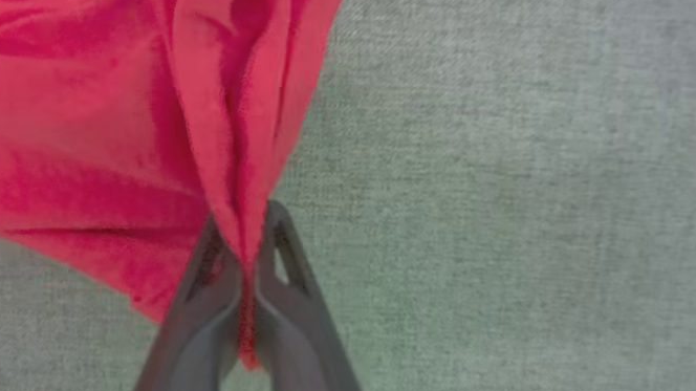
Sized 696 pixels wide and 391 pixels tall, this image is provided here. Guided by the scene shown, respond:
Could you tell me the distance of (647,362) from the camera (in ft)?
0.517

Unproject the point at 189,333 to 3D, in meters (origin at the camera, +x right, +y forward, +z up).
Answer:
(-0.021, 0.070, -0.019)

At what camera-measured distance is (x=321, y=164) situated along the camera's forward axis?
4.99 inches

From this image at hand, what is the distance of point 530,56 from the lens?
0.132 m

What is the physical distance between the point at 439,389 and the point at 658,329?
0.192 ft

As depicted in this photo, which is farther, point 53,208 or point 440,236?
point 440,236

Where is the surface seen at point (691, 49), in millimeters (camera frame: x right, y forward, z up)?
(83, 141, 36)

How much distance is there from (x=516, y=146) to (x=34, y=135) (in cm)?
11.3

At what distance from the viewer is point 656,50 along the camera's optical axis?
0.456 ft

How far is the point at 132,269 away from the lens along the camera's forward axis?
11.6 cm

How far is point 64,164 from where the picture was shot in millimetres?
109

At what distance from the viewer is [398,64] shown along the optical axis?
12.6cm

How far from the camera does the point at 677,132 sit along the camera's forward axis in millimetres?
144

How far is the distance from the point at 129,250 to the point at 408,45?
81 mm

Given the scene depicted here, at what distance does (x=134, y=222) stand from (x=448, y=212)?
0.075 metres

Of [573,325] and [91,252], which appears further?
[573,325]
